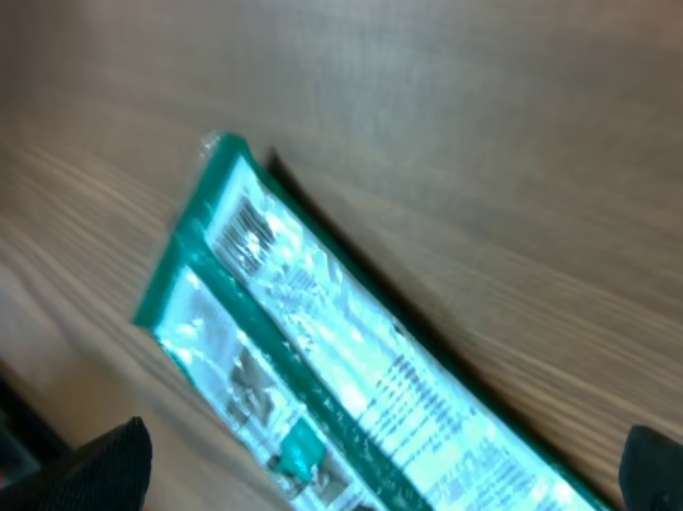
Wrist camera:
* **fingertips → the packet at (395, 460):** 13 cm
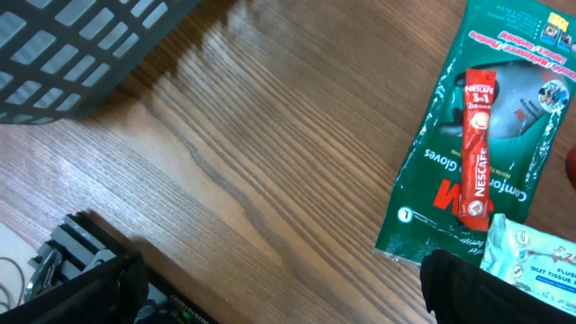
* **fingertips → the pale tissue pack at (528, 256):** 28 cm
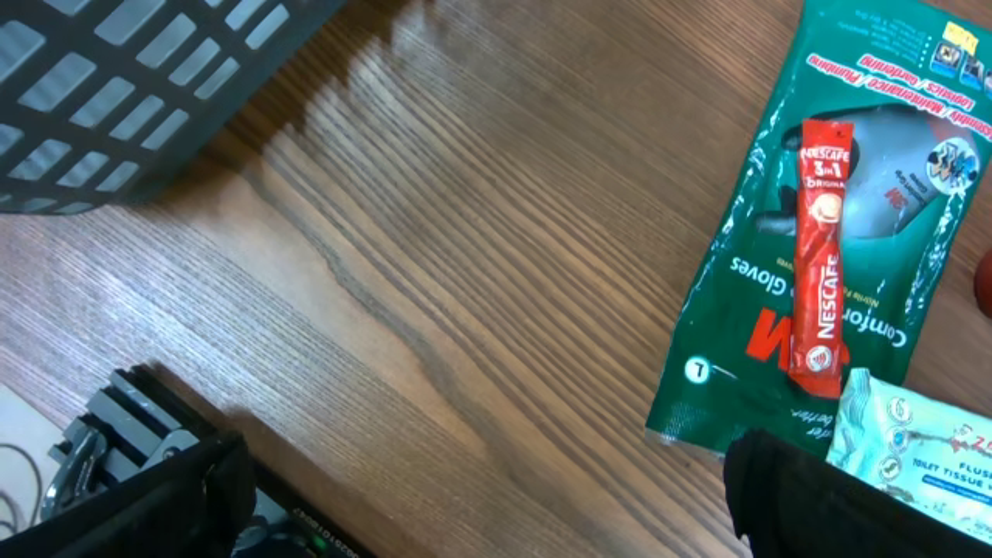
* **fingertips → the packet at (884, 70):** 33 cm
